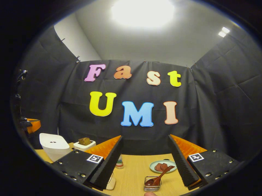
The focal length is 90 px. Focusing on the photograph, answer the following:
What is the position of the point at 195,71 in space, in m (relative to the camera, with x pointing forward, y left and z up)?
(1.045, -0.986, 0.495)

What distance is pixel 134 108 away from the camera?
0.97m

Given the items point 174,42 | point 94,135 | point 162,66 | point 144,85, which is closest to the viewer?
point 94,135

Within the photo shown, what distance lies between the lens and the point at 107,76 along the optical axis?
1128 millimetres

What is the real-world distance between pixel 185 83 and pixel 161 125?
0.76 meters

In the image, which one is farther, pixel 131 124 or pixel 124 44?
pixel 124 44

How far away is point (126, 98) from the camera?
3.379 feet

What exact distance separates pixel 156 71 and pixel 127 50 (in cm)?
193.4

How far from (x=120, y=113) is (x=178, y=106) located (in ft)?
2.24

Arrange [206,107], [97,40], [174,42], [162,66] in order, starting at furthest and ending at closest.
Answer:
[97,40]
[174,42]
[162,66]
[206,107]

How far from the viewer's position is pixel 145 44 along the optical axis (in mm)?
2126

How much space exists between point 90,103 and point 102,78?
403 millimetres

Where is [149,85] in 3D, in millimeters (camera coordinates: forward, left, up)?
(1090, -231, 188)

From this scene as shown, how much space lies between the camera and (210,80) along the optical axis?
708 millimetres

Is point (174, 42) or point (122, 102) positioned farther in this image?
point (174, 42)

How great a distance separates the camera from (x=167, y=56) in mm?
2417

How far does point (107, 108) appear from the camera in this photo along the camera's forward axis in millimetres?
977

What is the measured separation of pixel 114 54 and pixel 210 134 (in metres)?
3.41

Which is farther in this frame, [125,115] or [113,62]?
[113,62]

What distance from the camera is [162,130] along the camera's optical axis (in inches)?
33.23

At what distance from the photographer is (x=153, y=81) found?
111.3 centimetres

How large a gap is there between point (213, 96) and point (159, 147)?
877 mm

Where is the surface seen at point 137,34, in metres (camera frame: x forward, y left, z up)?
(1.802, -0.095, 1.961)
